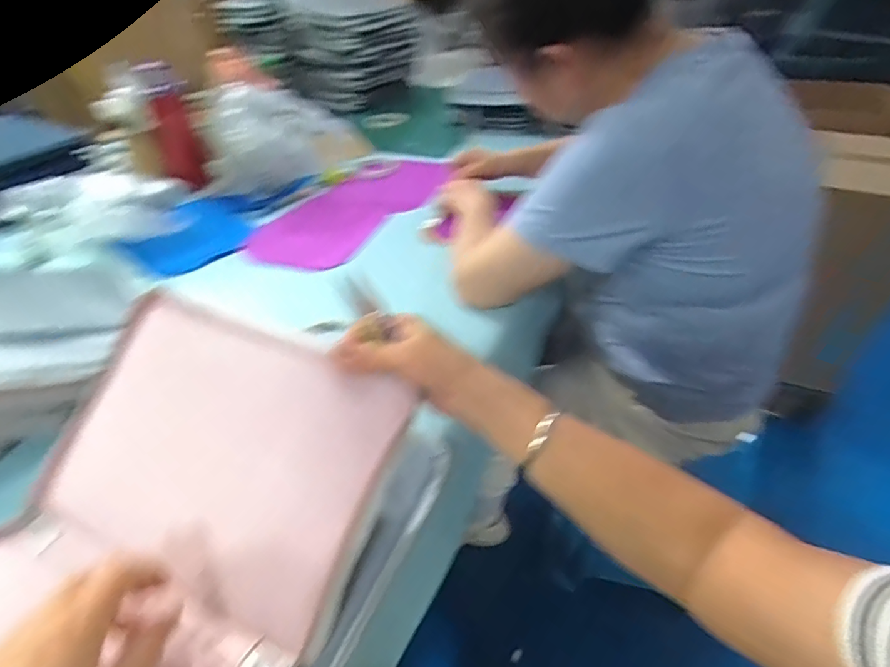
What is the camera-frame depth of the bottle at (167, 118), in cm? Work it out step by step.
Edges: (156, 62), (195, 190)
Actual span parallel to the image plane ~ 26.2 cm
Apparent span = sqrt((195 - 156)**2 + (190 - 62)**2) = 134 px
Focal length ~ 500 px
Depth = focal length * actual span / apparent span = 500 * 26.2 / 134 = 97.8 cm
